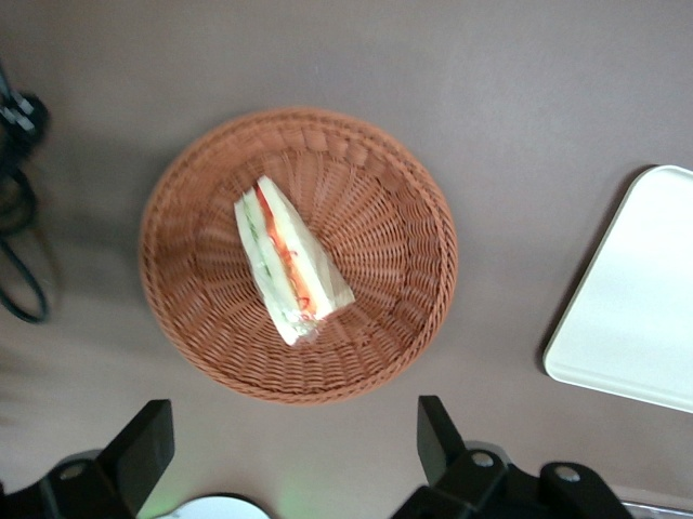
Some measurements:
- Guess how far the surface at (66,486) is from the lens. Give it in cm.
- 9.5 cm
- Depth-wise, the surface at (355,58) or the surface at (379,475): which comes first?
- the surface at (355,58)
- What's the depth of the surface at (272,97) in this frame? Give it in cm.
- 38.7 cm
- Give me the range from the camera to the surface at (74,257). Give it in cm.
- 43.0 cm
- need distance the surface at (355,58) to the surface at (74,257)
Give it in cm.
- 34.4 cm
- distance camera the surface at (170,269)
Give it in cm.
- 40.4 cm
